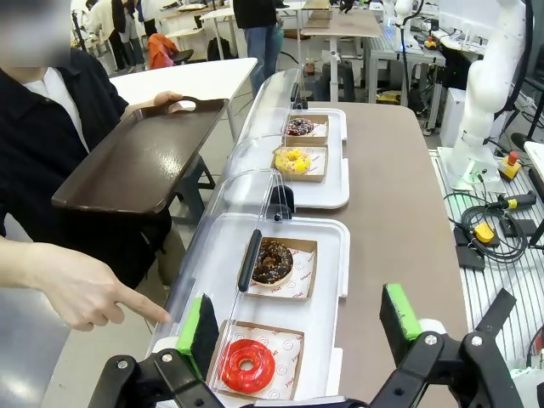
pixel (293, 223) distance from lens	25.9 in
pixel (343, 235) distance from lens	24.5 in
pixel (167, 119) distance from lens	27.3 in
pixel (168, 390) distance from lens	3.3 in
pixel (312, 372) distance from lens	17.8 in
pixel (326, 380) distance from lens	17.2 in
